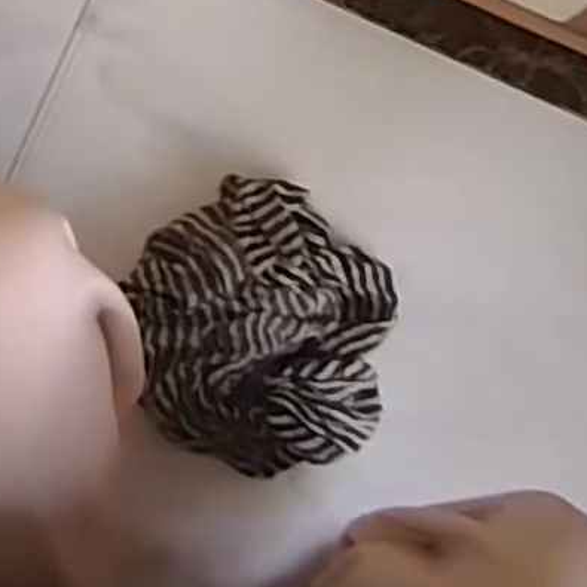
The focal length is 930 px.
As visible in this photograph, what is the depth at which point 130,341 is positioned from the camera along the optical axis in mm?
453

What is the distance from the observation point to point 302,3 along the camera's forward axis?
690mm

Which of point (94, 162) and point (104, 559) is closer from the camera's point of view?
point (104, 559)

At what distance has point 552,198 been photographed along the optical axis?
71.5cm

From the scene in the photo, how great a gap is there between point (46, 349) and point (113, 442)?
0.322ft

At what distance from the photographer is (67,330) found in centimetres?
38.2

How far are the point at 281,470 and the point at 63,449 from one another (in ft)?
0.945

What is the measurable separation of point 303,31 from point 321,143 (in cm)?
8.4

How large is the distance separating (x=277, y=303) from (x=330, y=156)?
0.397ft

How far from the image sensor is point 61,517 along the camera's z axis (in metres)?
0.419

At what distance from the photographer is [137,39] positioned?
2.281 feet

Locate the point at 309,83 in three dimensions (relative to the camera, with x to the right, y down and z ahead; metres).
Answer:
(0.012, -0.158, 0.694)

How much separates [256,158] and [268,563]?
0.299 metres

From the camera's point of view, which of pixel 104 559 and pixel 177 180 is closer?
pixel 104 559

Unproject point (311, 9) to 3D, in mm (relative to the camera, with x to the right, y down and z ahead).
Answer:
(13, -213, 689)

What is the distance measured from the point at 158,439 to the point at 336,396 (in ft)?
0.444

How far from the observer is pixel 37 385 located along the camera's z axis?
14.78 inches

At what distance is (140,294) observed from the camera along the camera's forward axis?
0.658m

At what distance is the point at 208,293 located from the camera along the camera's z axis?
2.154 feet

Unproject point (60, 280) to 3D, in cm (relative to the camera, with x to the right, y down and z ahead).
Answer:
(-9.6, -0.5, 37.5)
